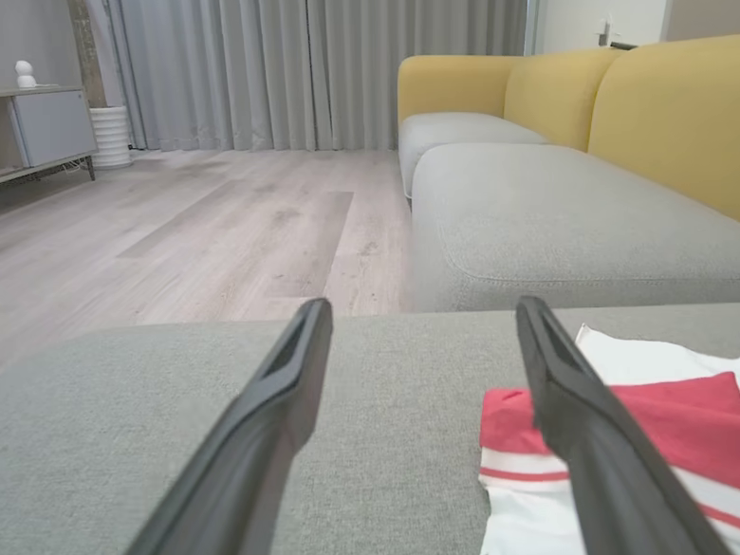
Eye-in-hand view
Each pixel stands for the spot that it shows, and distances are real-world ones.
Next, the distance between pixel (224,199) and pixel (728,258). No need to be exact. Spell it out.
Two thousand seventy-eight millimetres.

Answer this for the image: pixel (500,50) closer to the camera than pixel (728,258)? Answer yes or no.
No.

Calculate the distance from pixel (500,50) to pixel (217,450). No need to be exact. Spell it out.
Three thousand seven hundred ninety-two millimetres.

Which is nearer in depth, pixel (415,323) or pixel (224,199)?
Pixel (415,323).

How far is pixel (217,450) from me, looking through this camera? No need to be exact. Spell it out.
Sixty-nine millimetres.

